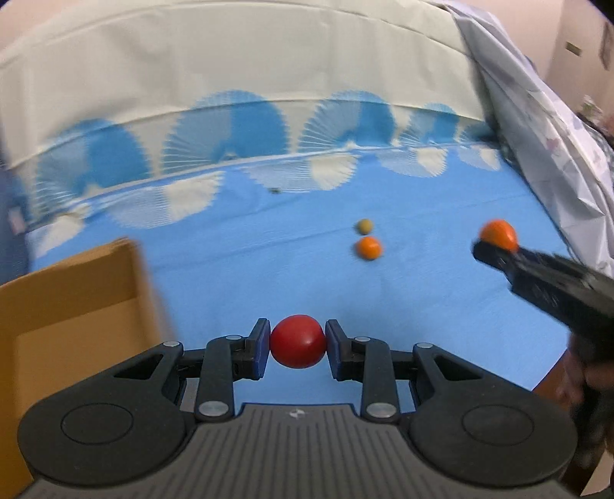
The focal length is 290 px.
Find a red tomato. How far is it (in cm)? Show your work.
Position in the image: (297, 344)
Edges: (297, 314), (297, 368)
Apparent span = 368 - 314 = 54 px
Actual span ≈ 2.6 cm
Distance from the camera = focal length × actual span / apparent span = 290 × 2.6 / 54 = 14.0 cm
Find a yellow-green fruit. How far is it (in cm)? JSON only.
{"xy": [365, 226], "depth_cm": 47.8}
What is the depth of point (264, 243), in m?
0.45
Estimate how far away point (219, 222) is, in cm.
47.3
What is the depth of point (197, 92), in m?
0.45
